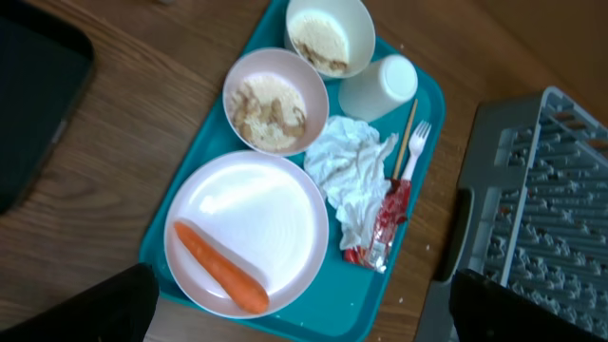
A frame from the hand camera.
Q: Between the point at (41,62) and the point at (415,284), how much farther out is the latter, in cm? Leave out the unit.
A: 16.1
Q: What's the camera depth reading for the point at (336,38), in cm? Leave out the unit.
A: 41.1
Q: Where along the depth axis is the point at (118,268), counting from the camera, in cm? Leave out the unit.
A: 31.4
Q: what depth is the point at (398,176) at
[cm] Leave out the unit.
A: 44.8
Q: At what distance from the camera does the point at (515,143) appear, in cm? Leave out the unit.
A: 44.6
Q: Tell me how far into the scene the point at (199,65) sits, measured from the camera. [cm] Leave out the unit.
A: 35.6
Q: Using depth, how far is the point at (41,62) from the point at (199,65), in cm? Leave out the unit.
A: 14.7
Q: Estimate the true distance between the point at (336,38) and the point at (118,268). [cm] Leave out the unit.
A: 37.5
